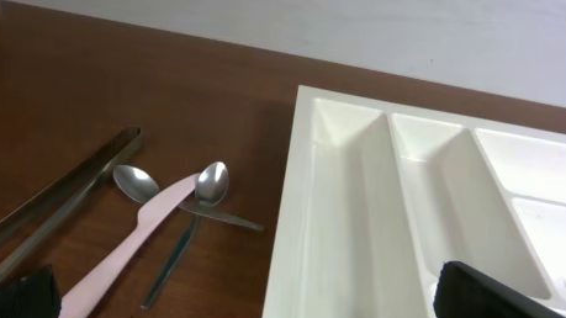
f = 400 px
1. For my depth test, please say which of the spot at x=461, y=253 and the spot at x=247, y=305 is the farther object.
The spot at x=461, y=253.
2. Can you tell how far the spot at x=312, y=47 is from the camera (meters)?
0.597 m.
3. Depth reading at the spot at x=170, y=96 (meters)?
0.457 m.
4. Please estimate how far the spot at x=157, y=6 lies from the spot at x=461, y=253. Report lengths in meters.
0.518 m.
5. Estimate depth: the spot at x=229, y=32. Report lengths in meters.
0.598 m.
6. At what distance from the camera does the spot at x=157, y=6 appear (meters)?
0.586 m.
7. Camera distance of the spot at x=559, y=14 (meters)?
0.533 m.
